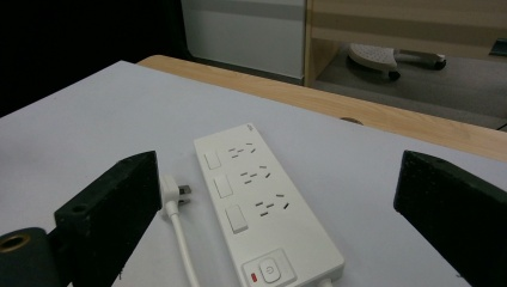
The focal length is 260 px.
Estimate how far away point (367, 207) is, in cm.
27.4
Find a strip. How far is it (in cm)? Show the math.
Position in the image: (263, 202)
Opposite edges: (220, 225), (302, 196)
Apparent span = √((302 − 220)² + (225 − 196)²) = 87 px
Actual span ≈ 8.4 cm
Distance from the camera = focal length × actual span ÷ apparent span = 260 × 8.4 ÷ 87 = 25.1 cm
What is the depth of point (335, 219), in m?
0.267
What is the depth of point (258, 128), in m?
0.390
